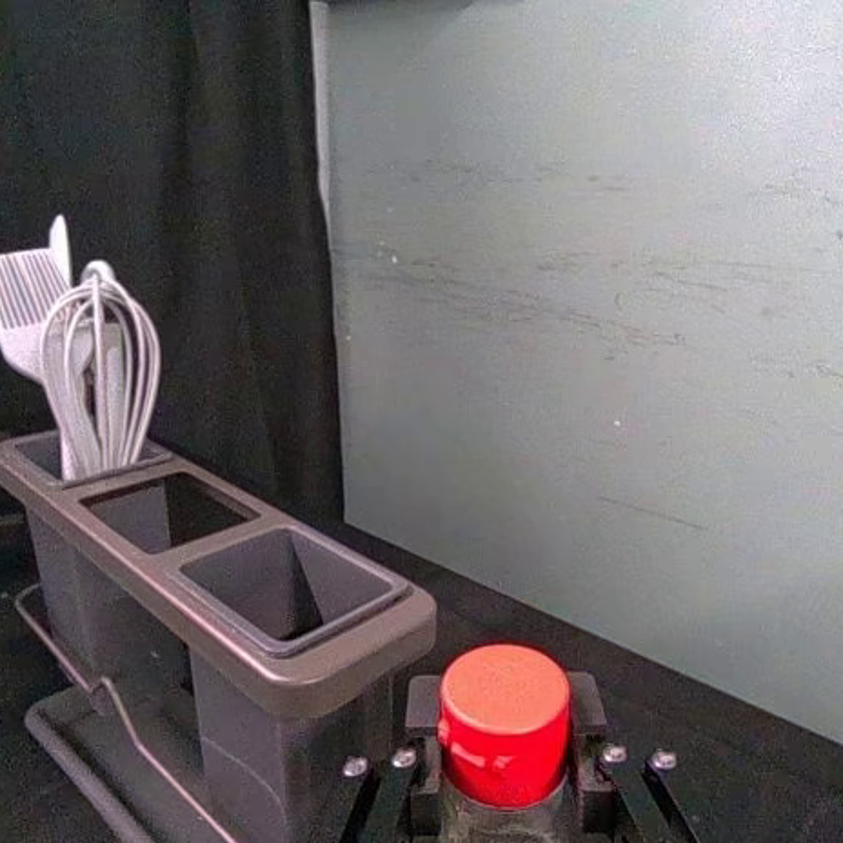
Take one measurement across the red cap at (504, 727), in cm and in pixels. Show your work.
True span ≈ 3.0 cm
Edges: (504, 644), (504, 809)
Span in pixels = 809 - 644 = 165 px
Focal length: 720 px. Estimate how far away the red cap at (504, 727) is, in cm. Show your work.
Depth = focal length × true span / span in pixels = 720 × 3.0 / 165 = 13.1 cm
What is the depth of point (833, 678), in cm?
68.8
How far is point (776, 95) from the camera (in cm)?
59.1
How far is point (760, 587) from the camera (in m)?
0.710
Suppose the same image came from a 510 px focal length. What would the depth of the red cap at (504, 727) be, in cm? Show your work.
Depth = focal length × true span / span in pixels = 510 × 3.0 / 165 = 9.3 cm
